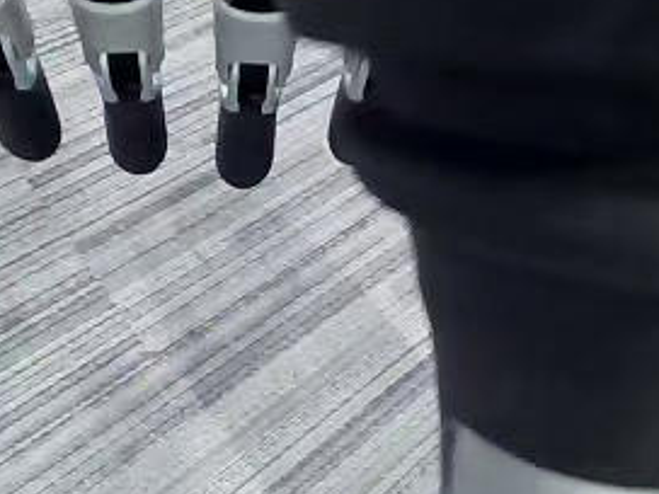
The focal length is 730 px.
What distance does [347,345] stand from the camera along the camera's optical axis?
674 millimetres

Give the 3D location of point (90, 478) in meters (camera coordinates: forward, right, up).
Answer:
(0.531, -0.184, -0.177)

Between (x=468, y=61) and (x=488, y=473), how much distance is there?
0.043 metres

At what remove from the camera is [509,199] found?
57 mm

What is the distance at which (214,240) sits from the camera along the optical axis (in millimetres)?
650

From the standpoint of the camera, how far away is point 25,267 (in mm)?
566

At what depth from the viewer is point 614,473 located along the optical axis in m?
0.070

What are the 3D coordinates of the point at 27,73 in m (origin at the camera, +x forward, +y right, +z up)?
(0.145, -0.062, 0.035)

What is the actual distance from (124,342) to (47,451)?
0.346 feet

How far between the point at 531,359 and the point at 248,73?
116mm

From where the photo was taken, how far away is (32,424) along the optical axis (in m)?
0.527

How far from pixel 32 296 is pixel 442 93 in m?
0.564

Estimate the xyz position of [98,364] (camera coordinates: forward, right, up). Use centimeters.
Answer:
(56.4, -18.8, -9.4)

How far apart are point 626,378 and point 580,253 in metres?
0.014

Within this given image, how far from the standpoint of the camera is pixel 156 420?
0.570 metres

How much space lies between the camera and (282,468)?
0.602 metres

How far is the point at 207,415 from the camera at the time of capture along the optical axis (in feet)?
1.934
